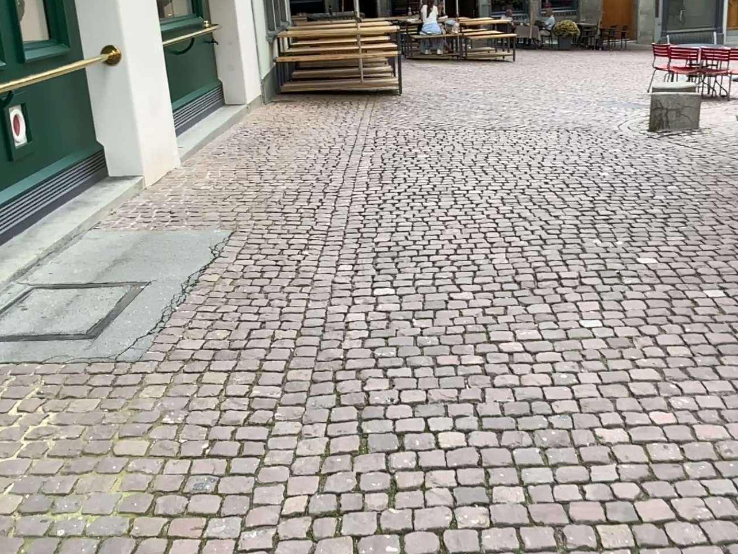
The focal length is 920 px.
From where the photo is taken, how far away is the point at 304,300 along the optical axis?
4374 mm

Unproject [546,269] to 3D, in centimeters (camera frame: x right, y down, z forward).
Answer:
(90, -4, 461)

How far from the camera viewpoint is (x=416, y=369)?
3568mm

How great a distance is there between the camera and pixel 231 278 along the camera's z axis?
4.71 meters

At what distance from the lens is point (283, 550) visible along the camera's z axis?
251 cm

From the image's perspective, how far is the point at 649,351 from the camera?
359 cm

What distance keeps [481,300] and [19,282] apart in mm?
2345

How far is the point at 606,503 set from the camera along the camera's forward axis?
2609mm

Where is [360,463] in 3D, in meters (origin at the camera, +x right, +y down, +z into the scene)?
(-0.03, 0.59, 2.91)

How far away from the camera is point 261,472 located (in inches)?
114

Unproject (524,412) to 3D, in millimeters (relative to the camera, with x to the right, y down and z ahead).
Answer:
(540, 468, 3171)

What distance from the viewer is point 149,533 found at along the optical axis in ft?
8.59

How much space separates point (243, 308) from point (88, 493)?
62.5 inches

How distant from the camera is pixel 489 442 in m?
2.98
